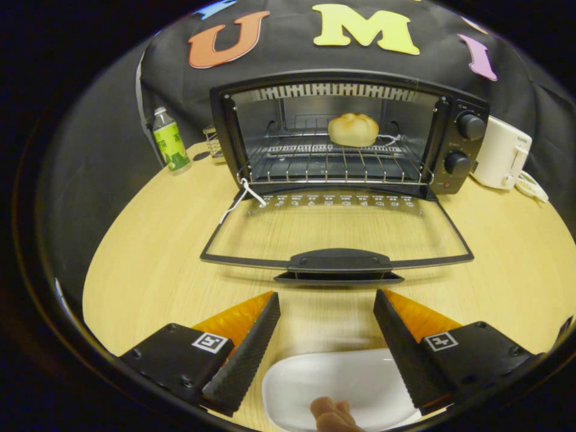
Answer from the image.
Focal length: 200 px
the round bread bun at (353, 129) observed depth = 224 mm.
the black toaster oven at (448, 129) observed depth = 144 mm.
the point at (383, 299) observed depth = 115 mm.
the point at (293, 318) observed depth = 153 mm.
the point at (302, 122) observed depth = 373 mm.
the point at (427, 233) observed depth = 192 mm.
